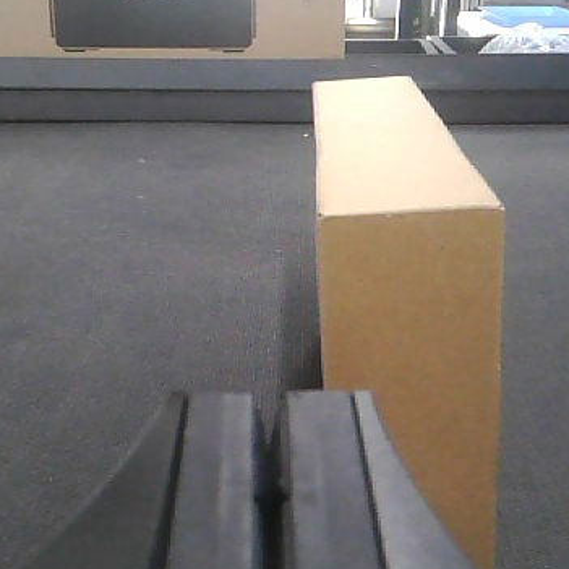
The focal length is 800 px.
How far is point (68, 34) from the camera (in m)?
1.00
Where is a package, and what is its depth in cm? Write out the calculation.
Location: (410, 219)
Endpoints: (322, 331), (500, 327)
Span in pixels = √((500 − 322)² + (331 − 327)²) = 178 px
Real span ≈ 5.3 cm
Depth = focal length × real span / span in pixels = 800 × 5.3 / 178 = 23.8 cm
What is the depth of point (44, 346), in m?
0.47
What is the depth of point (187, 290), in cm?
53.6
